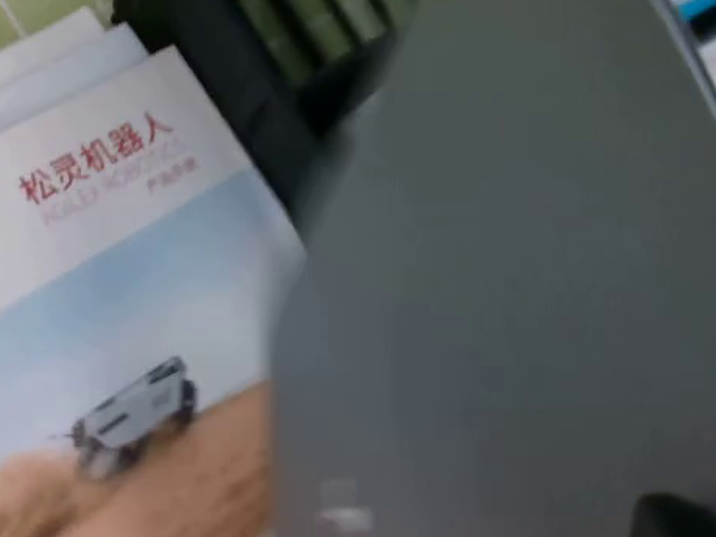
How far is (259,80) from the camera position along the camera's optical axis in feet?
1.138

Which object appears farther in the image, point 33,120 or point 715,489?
point 33,120

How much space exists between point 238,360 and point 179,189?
0.072m

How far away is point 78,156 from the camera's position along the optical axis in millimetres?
362

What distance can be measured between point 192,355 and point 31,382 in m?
0.058

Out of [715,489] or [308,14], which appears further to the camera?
[308,14]

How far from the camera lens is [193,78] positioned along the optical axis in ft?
1.276

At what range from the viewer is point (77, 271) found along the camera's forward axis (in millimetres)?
343

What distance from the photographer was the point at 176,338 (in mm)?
348

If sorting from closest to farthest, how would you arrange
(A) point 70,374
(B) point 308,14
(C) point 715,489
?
(C) point 715,489 < (A) point 70,374 < (B) point 308,14

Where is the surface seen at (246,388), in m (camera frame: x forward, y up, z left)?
(0.353, -0.046, 0.042)

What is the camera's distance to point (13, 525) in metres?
0.310

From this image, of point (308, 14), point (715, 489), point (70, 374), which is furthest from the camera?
point (308, 14)

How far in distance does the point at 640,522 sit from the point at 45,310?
267 mm

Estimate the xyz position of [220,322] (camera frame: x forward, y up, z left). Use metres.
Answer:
(0.356, -0.021, 0.053)

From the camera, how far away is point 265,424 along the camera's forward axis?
0.353m

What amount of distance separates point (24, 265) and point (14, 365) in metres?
0.037

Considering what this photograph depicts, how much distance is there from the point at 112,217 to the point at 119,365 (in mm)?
58

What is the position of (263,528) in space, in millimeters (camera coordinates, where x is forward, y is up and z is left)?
(344, -96, 35)

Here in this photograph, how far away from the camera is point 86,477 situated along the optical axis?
32.3cm

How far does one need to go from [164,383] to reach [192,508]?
0.046 metres

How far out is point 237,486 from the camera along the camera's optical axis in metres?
0.343
